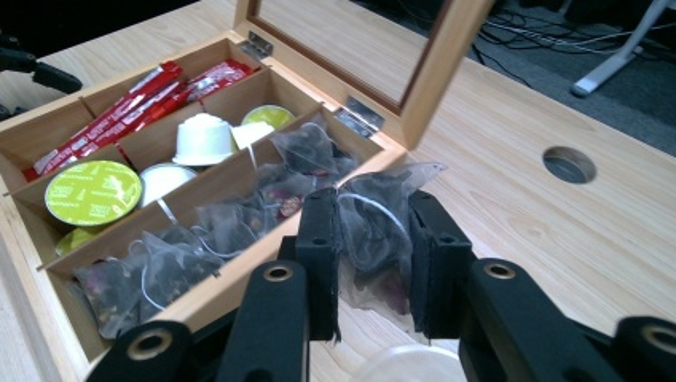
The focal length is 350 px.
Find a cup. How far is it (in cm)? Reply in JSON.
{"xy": [203, 134], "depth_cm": 25.6}
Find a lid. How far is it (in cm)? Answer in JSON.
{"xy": [93, 194], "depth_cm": 22.5}
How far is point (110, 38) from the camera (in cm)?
46.7
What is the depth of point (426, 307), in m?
0.078
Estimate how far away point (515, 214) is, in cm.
30.2
